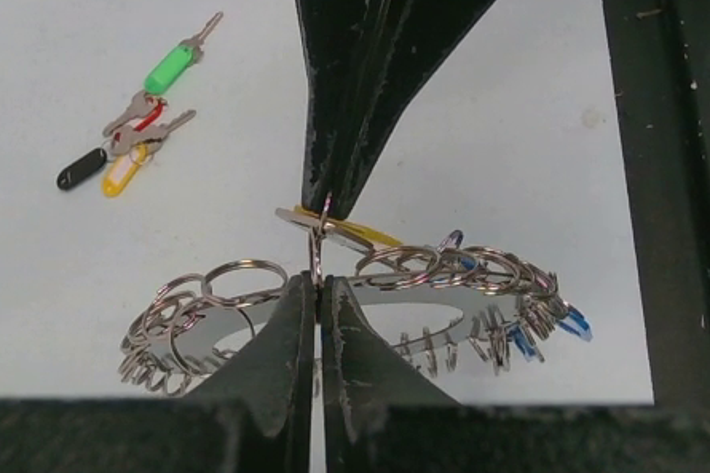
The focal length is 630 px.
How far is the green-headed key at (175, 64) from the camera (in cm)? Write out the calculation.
True span ≈ 8.1 cm
Endpoints: (147, 91), (220, 22)
Span in pixels = √((220 - 147)² + (91 - 22)²) = 100 px
Distance from the camera = focal length × true span / span in pixels = 630 × 8.1 / 100 = 51.0 cm
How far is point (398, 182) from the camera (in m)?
0.409
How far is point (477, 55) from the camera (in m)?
0.422
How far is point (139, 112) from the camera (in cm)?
49.3
